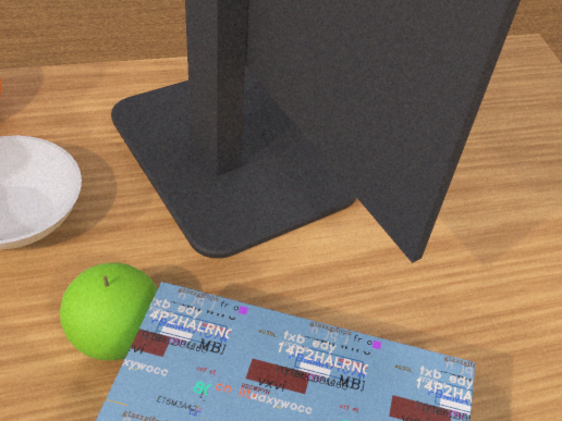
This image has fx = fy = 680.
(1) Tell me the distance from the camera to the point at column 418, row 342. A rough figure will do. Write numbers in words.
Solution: five hundred forty-two millimetres
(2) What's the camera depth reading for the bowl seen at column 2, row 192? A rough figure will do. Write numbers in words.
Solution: six hundred ten millimetres
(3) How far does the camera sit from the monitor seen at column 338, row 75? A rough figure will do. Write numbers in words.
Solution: four hundred thirty-eight millimetres
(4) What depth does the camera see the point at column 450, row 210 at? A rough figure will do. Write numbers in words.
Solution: six hundred forty millimetres
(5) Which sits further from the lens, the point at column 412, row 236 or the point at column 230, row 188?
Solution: the point at column 230, row 188
